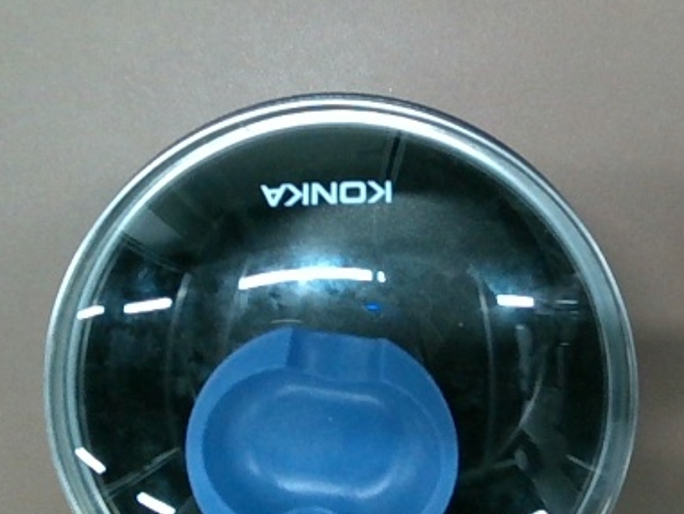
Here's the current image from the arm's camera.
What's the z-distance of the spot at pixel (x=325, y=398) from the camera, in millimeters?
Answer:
It's roughly 154 millimeters from the lens.
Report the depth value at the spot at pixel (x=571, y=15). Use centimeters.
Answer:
That's 26.7 centimeters.
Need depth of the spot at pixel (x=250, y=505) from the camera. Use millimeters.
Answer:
The camera is 154 millimeters from the spot at pixel (x=250, y=505).
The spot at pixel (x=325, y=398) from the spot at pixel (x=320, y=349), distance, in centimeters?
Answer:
Straight line: 1.3 centimeters.
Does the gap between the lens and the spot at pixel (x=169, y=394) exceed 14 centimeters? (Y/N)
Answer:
Y.
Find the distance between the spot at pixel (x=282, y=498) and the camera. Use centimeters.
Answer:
15.5 centimeters from the camera.
